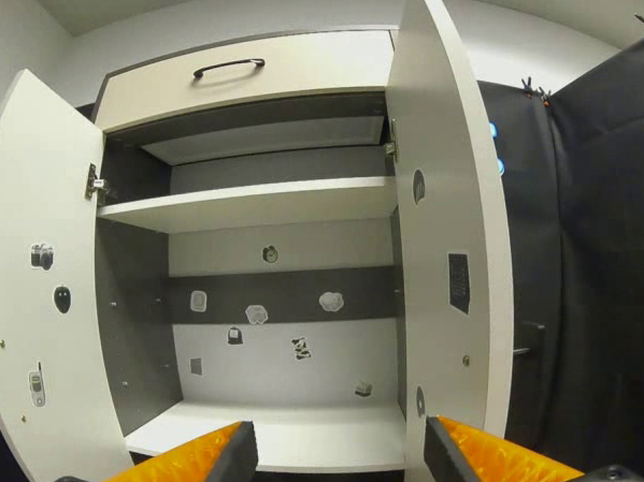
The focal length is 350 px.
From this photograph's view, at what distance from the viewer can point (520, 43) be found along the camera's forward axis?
1.068 m

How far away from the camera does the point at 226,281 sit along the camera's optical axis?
0.737m

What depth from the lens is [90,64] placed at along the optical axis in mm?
1106

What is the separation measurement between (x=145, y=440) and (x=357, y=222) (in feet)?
2.144

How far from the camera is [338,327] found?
0.717m

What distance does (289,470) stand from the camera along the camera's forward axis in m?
0.407

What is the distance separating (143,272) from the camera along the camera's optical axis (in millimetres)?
624

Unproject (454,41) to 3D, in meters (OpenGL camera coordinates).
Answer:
(0.089, 0.161, -0.190)

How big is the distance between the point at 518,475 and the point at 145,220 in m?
0.646

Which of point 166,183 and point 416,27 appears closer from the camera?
point 416,27

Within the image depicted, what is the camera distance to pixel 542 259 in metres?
0.898

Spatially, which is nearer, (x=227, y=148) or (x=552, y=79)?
(x=227, y=148)

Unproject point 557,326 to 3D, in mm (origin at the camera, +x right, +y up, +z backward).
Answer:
(738, -290, -865)

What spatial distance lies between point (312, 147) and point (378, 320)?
446 mm

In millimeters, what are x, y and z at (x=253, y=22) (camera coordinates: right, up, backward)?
(-280, 1003, -1099)

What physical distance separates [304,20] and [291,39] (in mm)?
879

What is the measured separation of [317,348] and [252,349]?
14.7 cm

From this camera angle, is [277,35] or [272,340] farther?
[272,340]

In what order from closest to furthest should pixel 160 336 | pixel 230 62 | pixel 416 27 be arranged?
pixel 416 27, pixel 230 62, pixel 160 336

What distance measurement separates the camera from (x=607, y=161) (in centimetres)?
71.0

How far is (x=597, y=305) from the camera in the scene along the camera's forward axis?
73.6cm

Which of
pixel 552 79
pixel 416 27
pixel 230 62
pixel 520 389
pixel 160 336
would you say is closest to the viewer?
pixel 416 27

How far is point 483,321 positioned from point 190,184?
0.718 m
